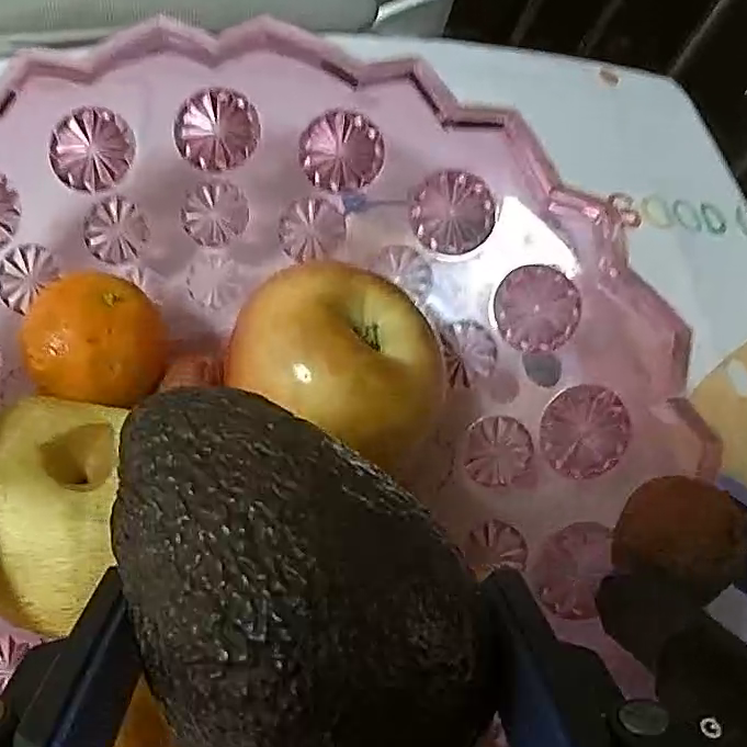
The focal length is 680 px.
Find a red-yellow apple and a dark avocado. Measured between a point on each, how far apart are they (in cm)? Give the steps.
Red-yellow apple: pixel (334, 350), depth ≈ 16.6 cm
Dark avocado: pixel (295, 611), depth ≈ 8.3 cm
Gap across the image ≈ 4.1 cm
Depth gap = 16.6 − 8.3 = 8.3 cm
Straight-line distance = √(gap across the image² + depth gap²) = √(4.1² + 8.3²) = 9.3 cm
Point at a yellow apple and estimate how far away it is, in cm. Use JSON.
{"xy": [45, 501], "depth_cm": 14.3}
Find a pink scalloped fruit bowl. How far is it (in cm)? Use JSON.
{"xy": [262, 151], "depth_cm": 22.0}
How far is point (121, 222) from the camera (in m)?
0.218
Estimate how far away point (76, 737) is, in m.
0.076
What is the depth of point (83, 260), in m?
0.216
